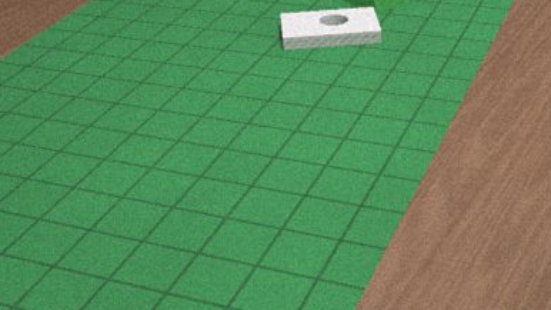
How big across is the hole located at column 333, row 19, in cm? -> 2cm.
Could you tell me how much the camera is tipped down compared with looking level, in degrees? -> 31 deg.
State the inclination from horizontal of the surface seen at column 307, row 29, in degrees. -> 2 deg.
